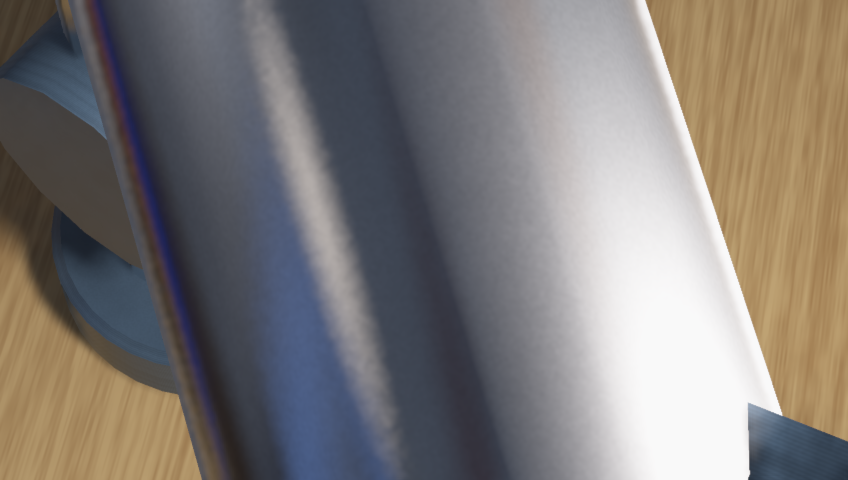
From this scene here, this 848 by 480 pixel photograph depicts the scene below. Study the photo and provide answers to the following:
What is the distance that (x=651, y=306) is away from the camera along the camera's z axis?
0.23 meters

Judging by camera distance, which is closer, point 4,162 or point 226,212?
point 226,212

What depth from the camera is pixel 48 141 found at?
0.66 metres

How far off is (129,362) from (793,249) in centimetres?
27.4

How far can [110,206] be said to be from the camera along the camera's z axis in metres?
0.67

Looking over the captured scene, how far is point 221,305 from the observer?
0.766ft

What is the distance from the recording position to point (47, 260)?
80.4cm

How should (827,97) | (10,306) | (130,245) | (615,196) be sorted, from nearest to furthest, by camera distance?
(615,196) → (130,245) → (10,306) → (827,97)

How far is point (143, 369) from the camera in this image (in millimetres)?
761

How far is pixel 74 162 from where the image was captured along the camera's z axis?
65.8 cm

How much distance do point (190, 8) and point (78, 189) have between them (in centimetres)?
45.3

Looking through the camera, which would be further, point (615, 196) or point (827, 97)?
point (827, 97)

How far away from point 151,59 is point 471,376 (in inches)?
2.23

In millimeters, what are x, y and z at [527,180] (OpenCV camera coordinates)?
(12, -7, 225)

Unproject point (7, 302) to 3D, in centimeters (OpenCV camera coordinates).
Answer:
(-16.8, 2.5, 79.5)

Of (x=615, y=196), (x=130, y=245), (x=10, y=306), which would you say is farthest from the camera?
(x=10, y=306)

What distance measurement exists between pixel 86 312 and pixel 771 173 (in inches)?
11.43

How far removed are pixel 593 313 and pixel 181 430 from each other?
0.56 m

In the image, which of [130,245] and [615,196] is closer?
[615,196]

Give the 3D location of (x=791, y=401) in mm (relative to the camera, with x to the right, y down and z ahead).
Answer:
(145, 64, 781)

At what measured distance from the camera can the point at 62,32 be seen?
64.5cm

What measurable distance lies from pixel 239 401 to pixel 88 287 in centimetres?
53.8

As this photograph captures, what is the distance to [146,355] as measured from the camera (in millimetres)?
750
